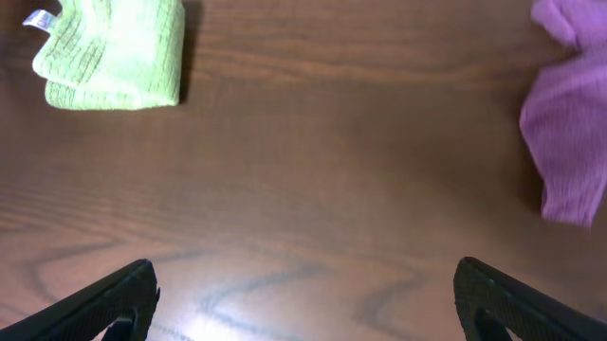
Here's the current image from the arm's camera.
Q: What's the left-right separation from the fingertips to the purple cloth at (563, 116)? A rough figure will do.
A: Right 220 millimeters.
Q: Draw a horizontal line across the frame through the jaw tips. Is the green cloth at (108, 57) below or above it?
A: Above.
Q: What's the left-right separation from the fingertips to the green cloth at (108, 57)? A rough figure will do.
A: Left 204 millimeters.
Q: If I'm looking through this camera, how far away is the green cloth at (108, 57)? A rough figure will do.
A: 321 millimeters.
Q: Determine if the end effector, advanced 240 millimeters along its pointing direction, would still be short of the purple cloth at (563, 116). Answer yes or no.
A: No.
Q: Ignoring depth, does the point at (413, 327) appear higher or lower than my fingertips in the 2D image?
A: Lower.
